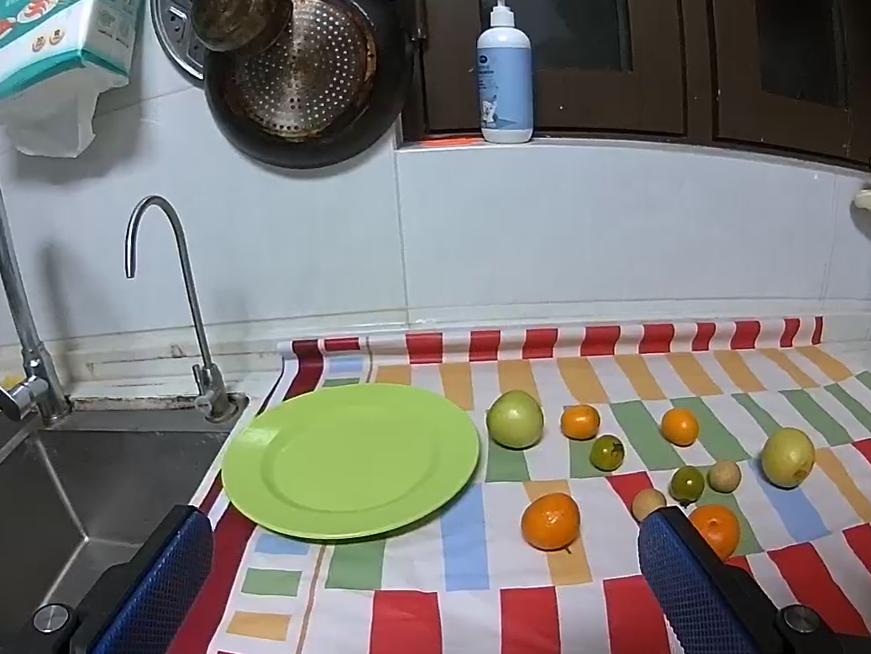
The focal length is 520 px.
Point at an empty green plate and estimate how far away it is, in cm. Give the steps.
Pixel: (352, 459)
Opposite edges: (221, 481), (480, 441)
Span in pixels = √((480 − 221)² + (481 − 441)²) = 262 px
True span ≈ 21.9 cm
Depth = focal length × true span / span in pixels = 520 × 21.9 / 262 = 43.5 cm
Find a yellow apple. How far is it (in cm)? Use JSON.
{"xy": [786, 457], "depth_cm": 33.8}
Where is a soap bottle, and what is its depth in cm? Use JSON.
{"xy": [504, 72], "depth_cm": 49.0}
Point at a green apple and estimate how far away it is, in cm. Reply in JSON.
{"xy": [513, 419], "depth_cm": 42.7}
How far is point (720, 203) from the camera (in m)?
0.53
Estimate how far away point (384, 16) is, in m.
0.43
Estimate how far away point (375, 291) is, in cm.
59.9
